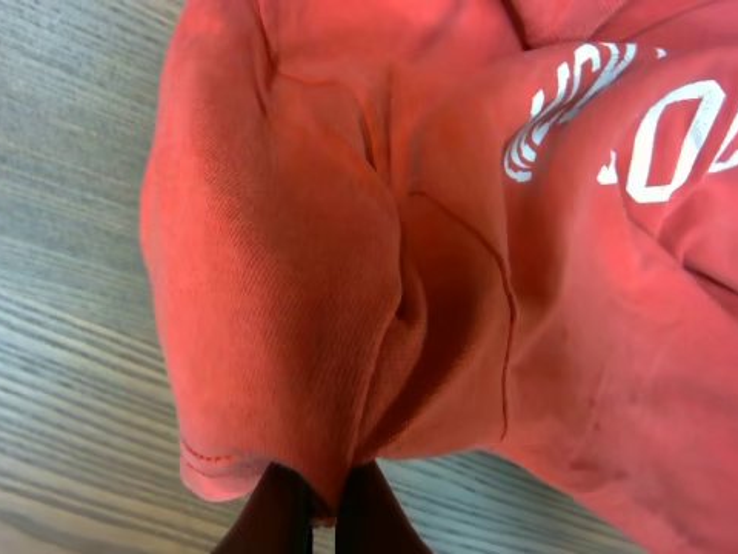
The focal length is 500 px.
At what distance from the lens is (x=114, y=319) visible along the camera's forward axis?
206mm

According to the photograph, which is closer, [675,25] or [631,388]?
[675,25]

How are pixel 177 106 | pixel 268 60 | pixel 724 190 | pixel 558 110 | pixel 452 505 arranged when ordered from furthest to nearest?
pixel 452 505, pixel 724 190, pixel 558 110, pixel 268 60, pixel 177 106

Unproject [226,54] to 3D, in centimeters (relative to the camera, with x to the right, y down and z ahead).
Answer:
(-5.1, -8.0, 17.6)

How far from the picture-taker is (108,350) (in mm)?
209

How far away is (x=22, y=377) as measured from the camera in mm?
204

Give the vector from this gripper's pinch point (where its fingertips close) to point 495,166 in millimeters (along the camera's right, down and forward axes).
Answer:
(62, -80, 120)

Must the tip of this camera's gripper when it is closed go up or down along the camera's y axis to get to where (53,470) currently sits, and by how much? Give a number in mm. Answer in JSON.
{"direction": "down", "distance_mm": 57}

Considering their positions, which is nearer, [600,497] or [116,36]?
[116,36]

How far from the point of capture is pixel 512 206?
22.6 cm

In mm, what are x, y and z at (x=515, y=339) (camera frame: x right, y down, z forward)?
(66, 28, 233)

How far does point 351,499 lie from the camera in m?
0.069

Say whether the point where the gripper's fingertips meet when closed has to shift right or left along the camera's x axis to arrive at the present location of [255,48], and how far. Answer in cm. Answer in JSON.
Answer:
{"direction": "left", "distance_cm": 3.4}

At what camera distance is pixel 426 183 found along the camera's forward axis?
8.55 inches

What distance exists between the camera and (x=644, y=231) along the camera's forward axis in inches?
9.85

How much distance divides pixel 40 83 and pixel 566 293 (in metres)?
0.235

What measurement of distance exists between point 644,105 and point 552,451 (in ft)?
0.539

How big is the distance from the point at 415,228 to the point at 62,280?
149mm

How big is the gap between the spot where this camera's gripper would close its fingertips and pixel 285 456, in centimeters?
1.5

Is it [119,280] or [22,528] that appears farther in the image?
[22,528]

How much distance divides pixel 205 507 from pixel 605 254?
0.232 meters

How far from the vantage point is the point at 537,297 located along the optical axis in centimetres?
23.5

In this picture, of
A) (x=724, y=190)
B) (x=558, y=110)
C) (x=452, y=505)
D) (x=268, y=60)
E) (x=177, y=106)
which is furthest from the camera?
(x=452, y=505)

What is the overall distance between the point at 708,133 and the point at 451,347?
0.150 meters

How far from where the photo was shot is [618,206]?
0.781 ft

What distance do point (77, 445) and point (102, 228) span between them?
105 millimetres

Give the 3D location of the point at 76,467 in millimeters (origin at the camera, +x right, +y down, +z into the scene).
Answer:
(-138, 90, 223)
